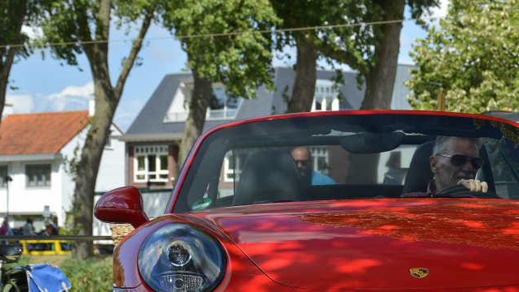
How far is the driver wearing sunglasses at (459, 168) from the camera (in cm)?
587.1
